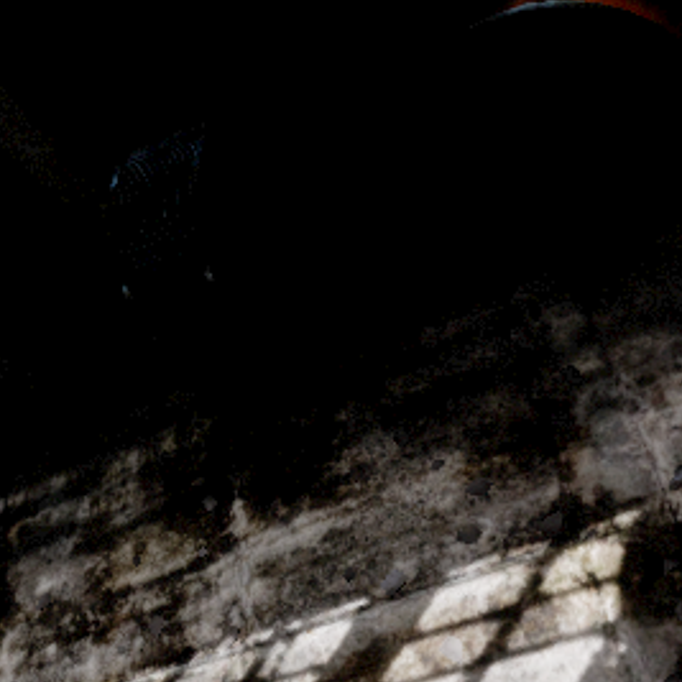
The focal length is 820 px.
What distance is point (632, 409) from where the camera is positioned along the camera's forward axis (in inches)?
232

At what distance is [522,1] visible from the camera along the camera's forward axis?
6.03 m

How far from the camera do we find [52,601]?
7.36m

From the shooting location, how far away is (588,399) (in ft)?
20.0

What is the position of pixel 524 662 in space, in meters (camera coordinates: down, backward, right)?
(2.15, -5.13, 1.22)

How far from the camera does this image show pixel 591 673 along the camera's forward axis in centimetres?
491

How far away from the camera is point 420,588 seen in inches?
227

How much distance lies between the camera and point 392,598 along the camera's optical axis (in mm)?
5825

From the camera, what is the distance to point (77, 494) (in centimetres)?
805

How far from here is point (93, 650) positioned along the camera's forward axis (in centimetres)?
680
